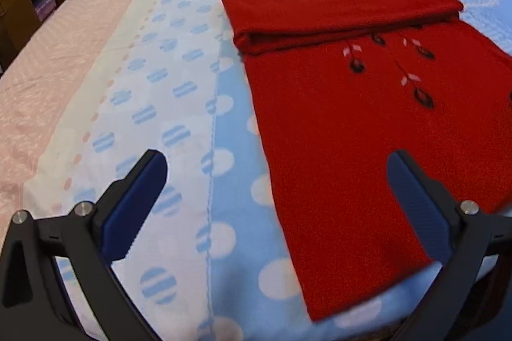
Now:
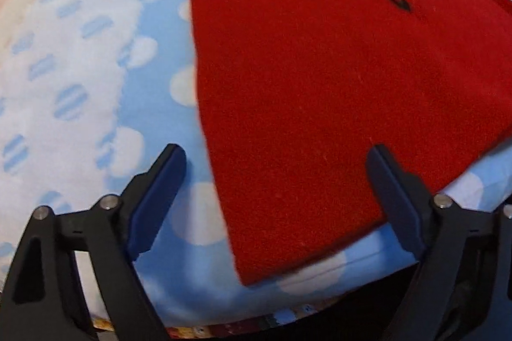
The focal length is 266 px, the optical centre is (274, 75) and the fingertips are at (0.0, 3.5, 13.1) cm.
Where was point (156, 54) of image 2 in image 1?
[234, 164]
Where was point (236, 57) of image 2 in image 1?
[299, 168]
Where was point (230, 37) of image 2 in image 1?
[293, 151]
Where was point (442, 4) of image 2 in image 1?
[461, 93]
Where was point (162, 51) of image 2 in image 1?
[238, 162]
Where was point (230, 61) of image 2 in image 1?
[295, 171]
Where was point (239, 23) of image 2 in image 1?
[298, 138]
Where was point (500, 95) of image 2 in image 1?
[508, 169]
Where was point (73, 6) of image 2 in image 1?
[148, 112]
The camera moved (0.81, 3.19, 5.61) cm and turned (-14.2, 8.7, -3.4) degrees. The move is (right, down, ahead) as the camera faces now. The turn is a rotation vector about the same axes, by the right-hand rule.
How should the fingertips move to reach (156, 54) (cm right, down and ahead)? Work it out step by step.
Match in image 1: (234, 164)
Lens distortion: too large to triangulate
Depth ≈ 16.1 cm
Right of the camera ≈ -7.7 cm
Down from the camera ≈ -1.4 cm
Offset = (right, down, depth) - fingertips = (-7.7, -1.4, 16.1) - (0.0, 3.5, 13.1) = (-7.7, -4.9, 3.0) cm
Between the fingers? no
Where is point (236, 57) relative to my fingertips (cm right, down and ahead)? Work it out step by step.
Match in image 1: (299, 168)
Lens distortion: too large to triangulate
Depth ≈ 15.4 cm
Right of the camera = (x - centre x) × depth / focal length = (236 - 274) × 15.4 / 266 = -2.2 cm
Down from the camera = (y - centre y) × depth / focal length = (57 - 75) × 15.4 / 266 = -1.0 cm
Offset = (right, down, depth) - fingertips = (-2.2, -1.0, 15.4) - (0.0, 3.5, 13.1) = (-2.2, -4.5, 2.3) cm
Between the fingers? no
